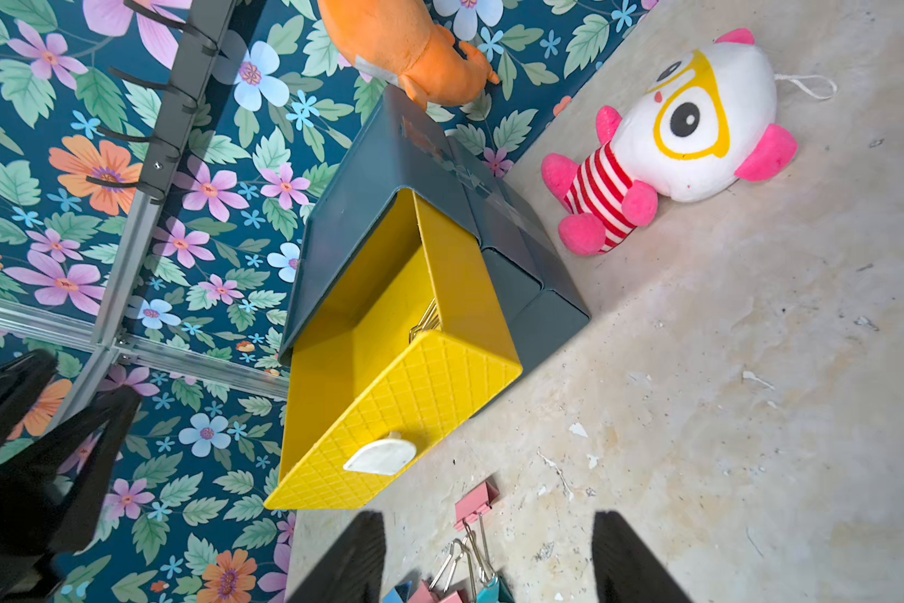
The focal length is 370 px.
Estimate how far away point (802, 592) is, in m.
0.201
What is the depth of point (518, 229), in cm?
36.1
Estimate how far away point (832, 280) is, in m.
0.236
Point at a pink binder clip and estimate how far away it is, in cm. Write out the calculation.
Pixel: (473, 504)
Edge pixels: (455, 520), (495, 488)
Span in the image = √((495 − 455)² + (520 − 488)²) = 51 px
True span ≈ 5.5 cm
Distance from the camera = focal length × true span / span in the image = 370 × 5.5 / 51 = 39.9 cm
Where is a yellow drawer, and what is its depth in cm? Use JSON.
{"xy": [375, 383], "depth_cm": 17.7}
